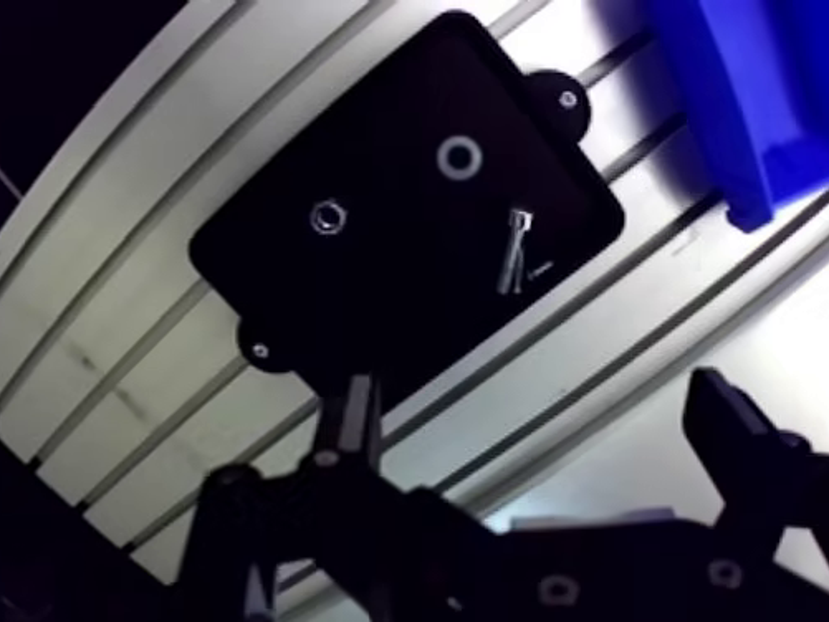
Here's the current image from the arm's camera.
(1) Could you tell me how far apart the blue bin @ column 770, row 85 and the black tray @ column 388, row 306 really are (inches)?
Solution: It's about 10.2 inches.
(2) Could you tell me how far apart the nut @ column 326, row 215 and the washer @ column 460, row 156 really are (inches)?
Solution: It's about 3.0 inches.
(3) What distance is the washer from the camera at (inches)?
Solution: Roughly 12.8 inches from the viewpoint.
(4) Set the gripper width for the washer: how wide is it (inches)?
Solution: Best guess: 0.9 inches.
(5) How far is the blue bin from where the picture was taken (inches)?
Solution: I'd estimate 12.3 inches.
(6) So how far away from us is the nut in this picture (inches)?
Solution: Roughly 13.1 inches from the viewpoint.
